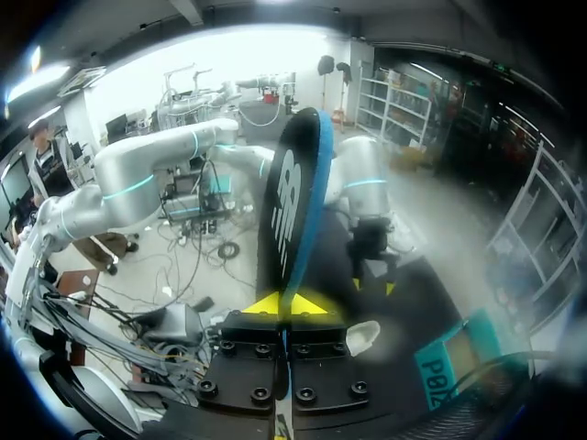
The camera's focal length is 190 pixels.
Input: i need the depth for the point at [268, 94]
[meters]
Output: 3.398
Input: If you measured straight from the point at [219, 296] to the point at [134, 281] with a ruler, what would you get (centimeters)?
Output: 94.6
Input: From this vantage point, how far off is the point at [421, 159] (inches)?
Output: 111.1
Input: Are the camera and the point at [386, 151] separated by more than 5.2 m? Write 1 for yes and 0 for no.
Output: 0
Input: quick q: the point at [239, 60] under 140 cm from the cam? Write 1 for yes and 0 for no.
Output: 0
